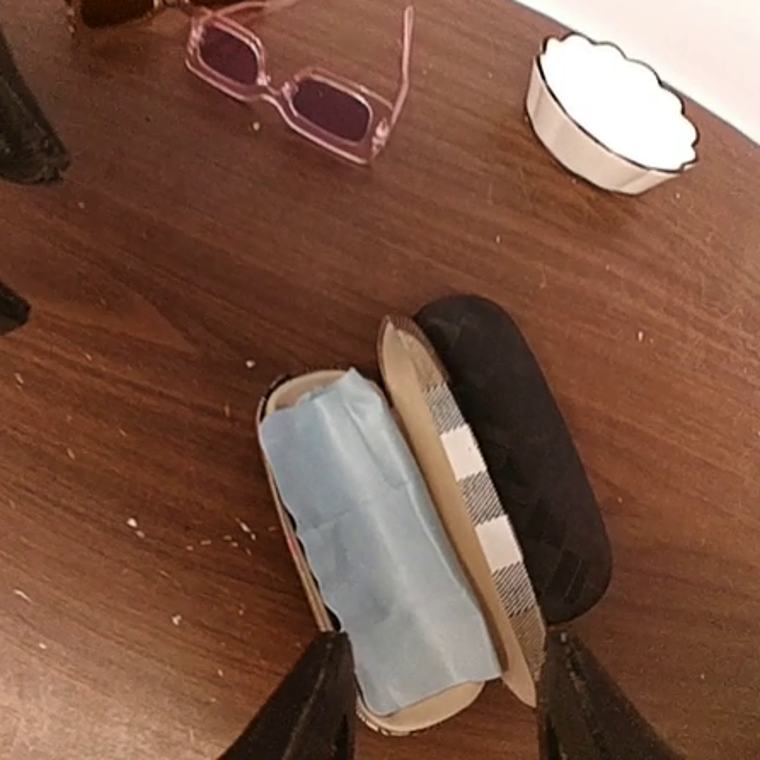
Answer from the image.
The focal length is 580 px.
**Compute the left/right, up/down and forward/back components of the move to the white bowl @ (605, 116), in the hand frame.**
right: 5.1 inches, up: 3.4 inches, forward: 15.4 inches

